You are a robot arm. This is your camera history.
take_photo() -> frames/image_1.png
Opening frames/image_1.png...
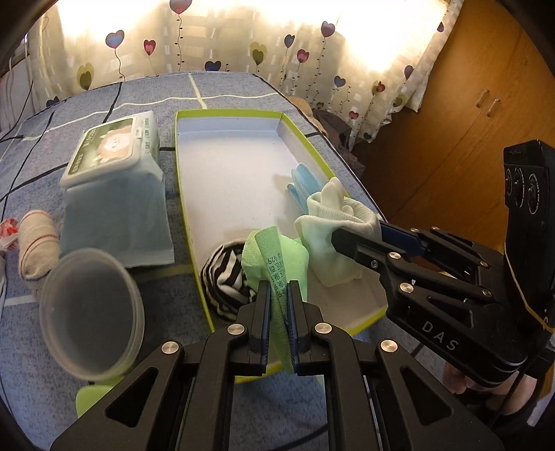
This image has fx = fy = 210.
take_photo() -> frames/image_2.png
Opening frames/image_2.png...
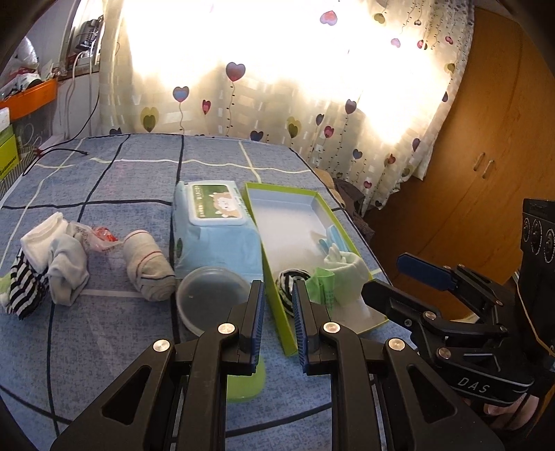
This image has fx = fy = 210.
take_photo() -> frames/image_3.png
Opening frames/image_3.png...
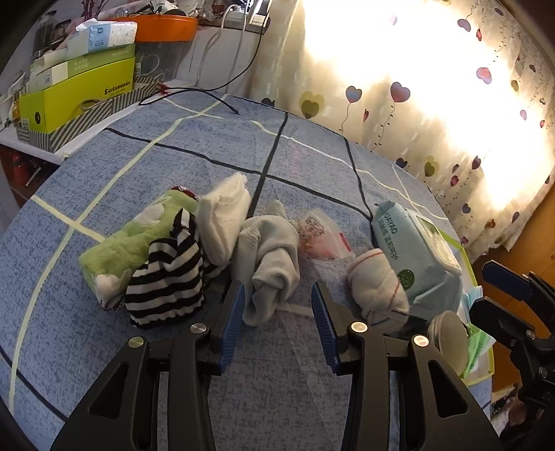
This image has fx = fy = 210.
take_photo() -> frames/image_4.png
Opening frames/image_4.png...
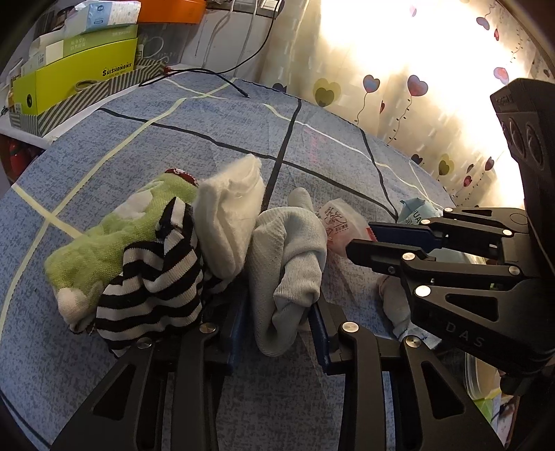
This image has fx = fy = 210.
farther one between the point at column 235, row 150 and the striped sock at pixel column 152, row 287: point at column 235, row 150
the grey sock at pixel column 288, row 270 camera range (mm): 97
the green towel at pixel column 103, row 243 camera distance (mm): 75
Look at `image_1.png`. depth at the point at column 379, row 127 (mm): 736
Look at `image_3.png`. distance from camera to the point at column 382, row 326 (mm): 157
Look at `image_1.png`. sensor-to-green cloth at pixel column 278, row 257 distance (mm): 122
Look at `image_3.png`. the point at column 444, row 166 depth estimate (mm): 532
